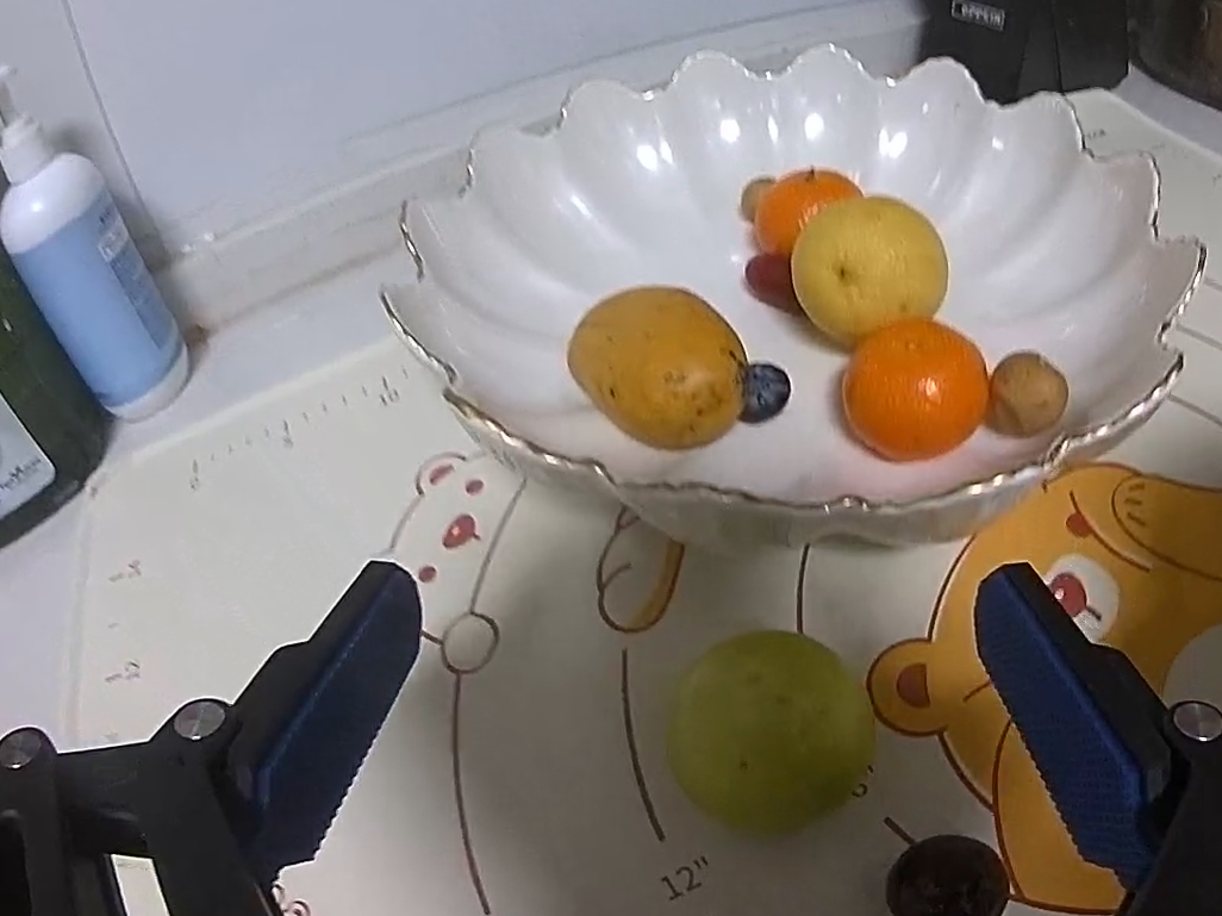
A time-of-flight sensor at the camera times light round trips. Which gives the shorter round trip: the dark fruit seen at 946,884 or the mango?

the dark fruit

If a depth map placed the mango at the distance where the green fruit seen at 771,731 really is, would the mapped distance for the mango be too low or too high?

too low

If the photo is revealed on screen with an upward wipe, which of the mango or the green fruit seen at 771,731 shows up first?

the green fruit

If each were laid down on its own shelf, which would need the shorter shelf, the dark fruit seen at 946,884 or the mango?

the dark fruit

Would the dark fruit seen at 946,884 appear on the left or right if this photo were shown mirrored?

left

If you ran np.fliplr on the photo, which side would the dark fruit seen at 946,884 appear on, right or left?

left

